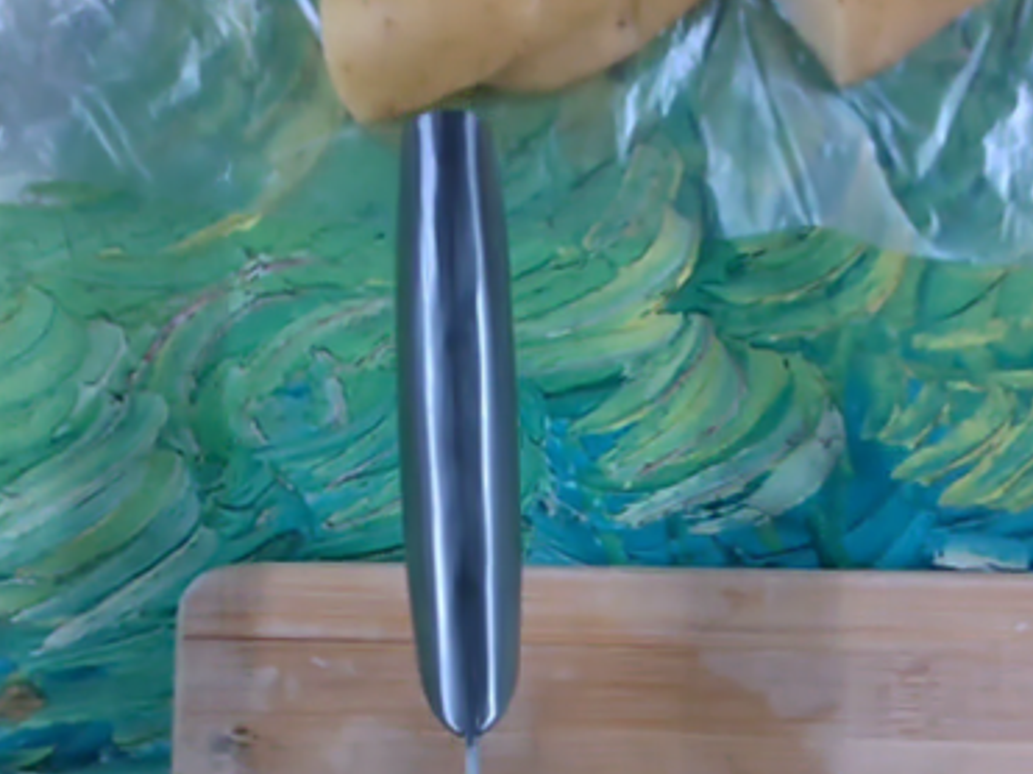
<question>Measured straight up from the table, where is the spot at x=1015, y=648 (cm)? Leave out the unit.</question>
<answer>1.6</answer>
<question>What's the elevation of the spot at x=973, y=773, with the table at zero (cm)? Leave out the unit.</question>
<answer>1.6</answer>
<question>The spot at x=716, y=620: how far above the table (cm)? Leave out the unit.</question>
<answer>1.6</answer>
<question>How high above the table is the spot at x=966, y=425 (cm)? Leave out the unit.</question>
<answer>0.0</answer>
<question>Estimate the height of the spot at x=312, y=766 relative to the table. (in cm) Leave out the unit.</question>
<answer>1.5</answer>
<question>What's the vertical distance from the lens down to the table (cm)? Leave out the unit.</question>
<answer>31.3</answer>
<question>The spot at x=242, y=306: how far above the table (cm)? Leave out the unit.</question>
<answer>0.0</answer>
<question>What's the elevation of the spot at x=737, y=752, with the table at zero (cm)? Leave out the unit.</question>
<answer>1.5</answer>
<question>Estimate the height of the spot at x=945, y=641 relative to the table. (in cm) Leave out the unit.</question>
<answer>1.6</answer>
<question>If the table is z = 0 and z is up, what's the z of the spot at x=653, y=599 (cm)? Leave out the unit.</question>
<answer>1.6</answer>
